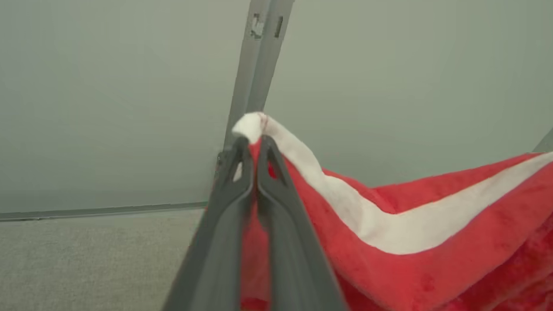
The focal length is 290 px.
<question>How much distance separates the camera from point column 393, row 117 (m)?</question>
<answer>In camera coordinates, point column 393, row 117 has a depth of 0.650 meters.</answer>
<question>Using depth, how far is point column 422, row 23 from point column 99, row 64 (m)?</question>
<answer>Going straight from point column 422, row 23 to point column 99, row 64 covers 0.548 meters.</answer>
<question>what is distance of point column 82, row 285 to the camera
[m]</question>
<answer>From the lens, point column 82, row 285 is about 0.206 meters away.</answer>
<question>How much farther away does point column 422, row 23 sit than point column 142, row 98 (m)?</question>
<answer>The depth of point column 422, row 23 minus the depth of point column 142, row 98 comes out to 0.080 meters.</answer>
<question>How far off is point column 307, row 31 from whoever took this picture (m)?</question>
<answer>The range from the camera to point column 307, row 31 is 0.467 meters.</answer>
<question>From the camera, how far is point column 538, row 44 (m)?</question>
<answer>The picture puts point column 538, row 44 at a depth of 0.633 meters.</answer>
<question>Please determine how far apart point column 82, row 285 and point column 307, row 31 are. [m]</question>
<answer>Measured point to point, point column 82, row 285 and point column 307, row 31 are 0.446 meters apart.</answer>
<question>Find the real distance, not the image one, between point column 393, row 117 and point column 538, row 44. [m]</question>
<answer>As the crow flies, point column 393, row 117 to point column 538, row 44 is 0.344 meters.</answer>
